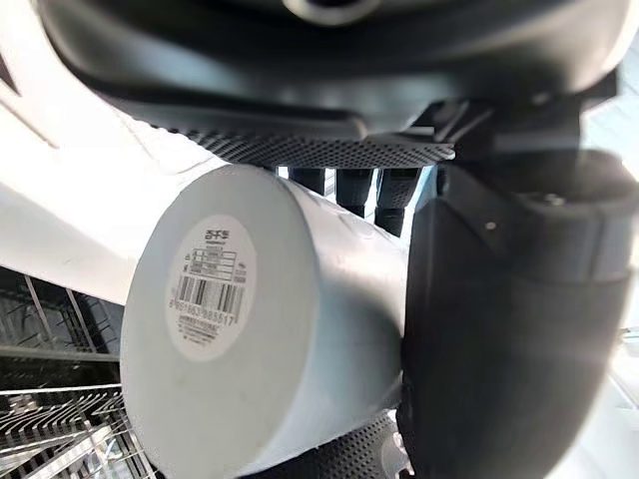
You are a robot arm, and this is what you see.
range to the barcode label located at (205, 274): 0.07 m.
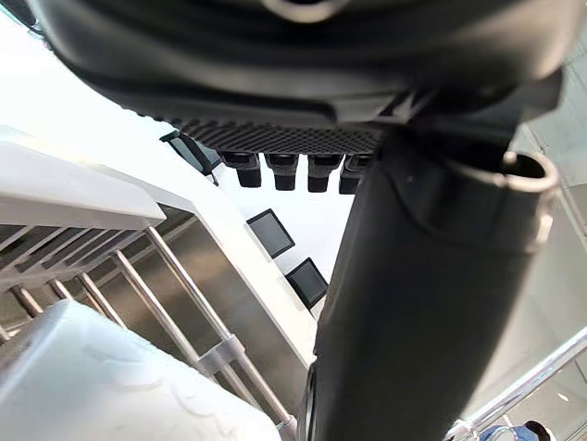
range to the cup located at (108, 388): 0.09 m.
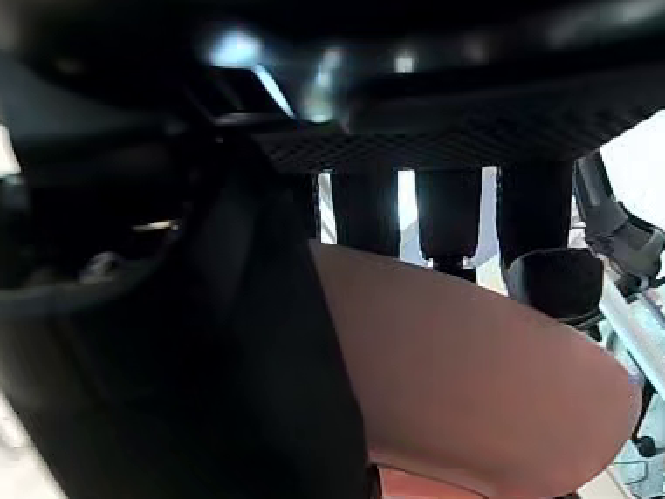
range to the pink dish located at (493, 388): 0.09 m.
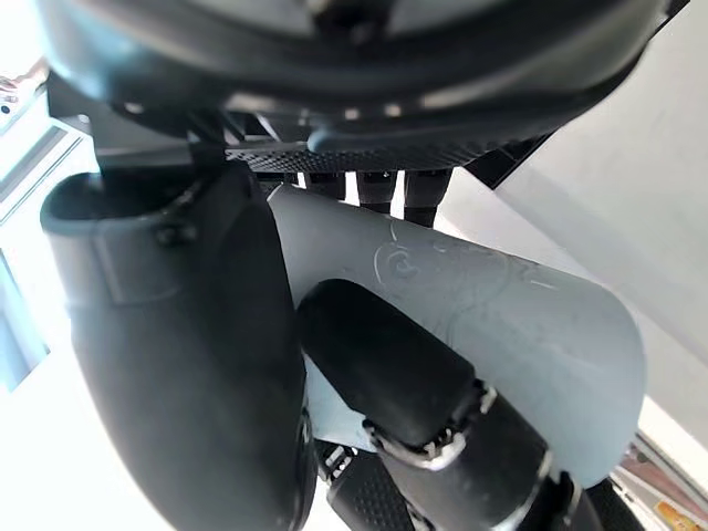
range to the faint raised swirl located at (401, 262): 0.09 m.
